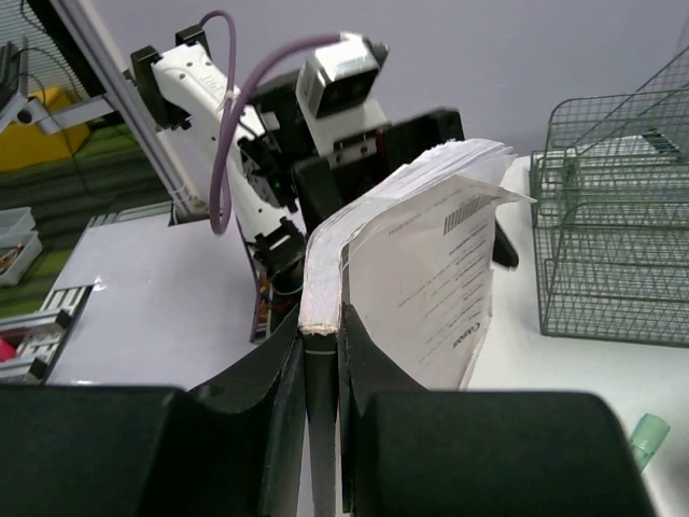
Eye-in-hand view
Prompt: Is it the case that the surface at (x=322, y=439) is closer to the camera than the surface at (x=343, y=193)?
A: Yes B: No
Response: A

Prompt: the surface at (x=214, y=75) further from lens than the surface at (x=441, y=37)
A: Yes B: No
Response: B

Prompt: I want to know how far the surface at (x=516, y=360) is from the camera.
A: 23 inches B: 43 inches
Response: A

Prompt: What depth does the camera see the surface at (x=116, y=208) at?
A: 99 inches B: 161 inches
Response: A

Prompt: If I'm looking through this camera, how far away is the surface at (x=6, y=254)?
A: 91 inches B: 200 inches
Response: A

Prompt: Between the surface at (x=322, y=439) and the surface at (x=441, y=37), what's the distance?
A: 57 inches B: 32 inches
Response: B

